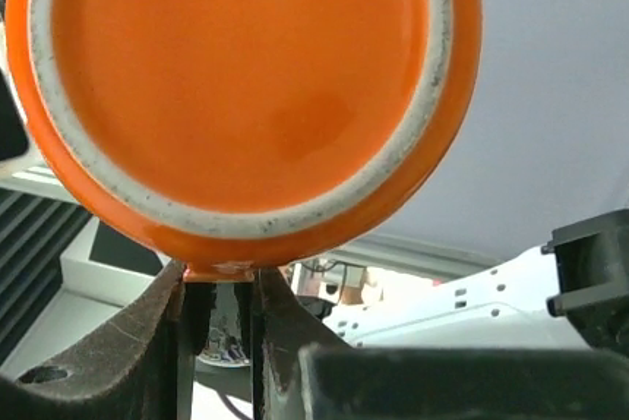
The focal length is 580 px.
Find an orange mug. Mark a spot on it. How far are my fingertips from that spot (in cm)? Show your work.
Where the fingertips would meet: at (238, 262), depth ≈ 14.9 cm
Orange mug: at (245, 27), depth ≈ 10.3 cm
Ahead = object depth − fingertip depth = 10.3 − 14.9 = -4.6 cm
Right of the fingertips ≈ 0.2 cm
Down from the fingertips ≈ -4.7 cm
Distance = √(ahead² + right² + down²) = √((-4.6)² + 0.2² + (-4.7)²) = 6.6 cm
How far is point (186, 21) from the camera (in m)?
0.103
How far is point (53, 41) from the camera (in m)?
0.101
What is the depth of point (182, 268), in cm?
12.7
